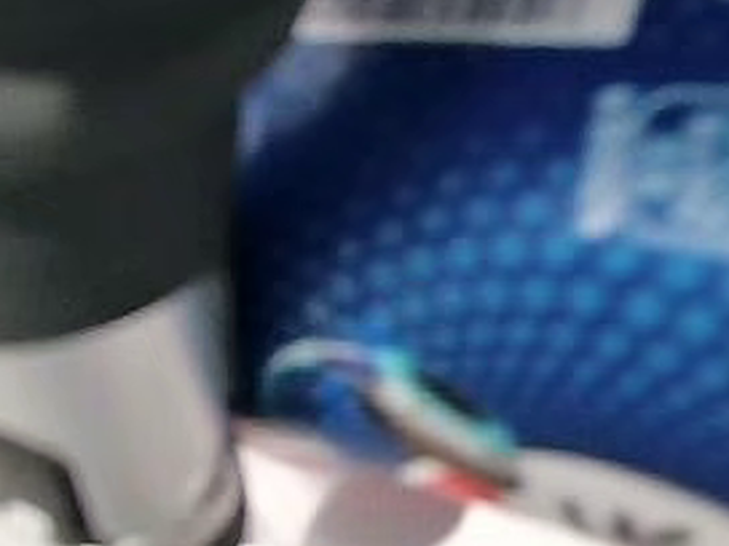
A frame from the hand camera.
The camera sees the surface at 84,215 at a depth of 64 mm.
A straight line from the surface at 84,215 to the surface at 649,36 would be 52 mm long.
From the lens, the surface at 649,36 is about 77 mm away.
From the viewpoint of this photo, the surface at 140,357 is 74 mm away.
